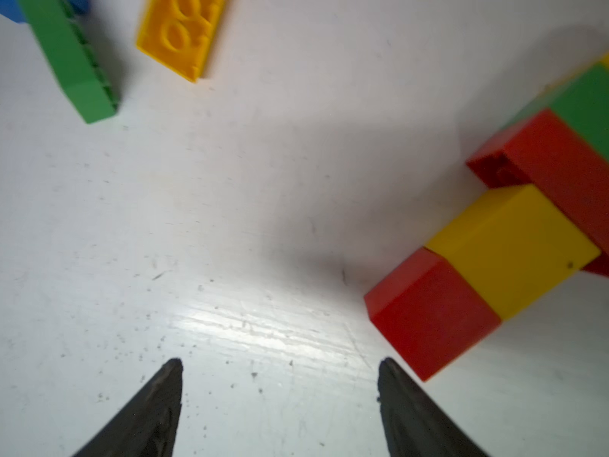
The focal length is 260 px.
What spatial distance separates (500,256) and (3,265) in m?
0.332

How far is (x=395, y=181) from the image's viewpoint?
139mm

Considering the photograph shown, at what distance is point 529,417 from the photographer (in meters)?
0.136

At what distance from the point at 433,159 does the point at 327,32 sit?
0.084 metres

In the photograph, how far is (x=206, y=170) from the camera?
0.154 metres

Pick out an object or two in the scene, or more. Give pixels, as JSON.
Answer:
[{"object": "blue brick", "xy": [2, 10]}]

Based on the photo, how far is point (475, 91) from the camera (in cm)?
13.0

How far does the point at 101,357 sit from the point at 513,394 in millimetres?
255

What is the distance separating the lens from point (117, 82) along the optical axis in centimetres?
16.1

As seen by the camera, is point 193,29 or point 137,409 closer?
point 137,409

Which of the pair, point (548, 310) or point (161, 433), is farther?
point (548, 310)

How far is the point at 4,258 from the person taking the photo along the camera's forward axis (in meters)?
0.187

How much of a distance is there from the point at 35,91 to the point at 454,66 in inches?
10.89

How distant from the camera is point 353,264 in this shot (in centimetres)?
14.5

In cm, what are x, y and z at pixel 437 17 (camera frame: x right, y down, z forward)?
(6.4, -9.6, 13.1)

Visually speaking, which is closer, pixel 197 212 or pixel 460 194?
pixel 460 194

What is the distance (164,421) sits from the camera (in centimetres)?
7.8

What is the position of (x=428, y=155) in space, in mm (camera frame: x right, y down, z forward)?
(62, -34, 136)
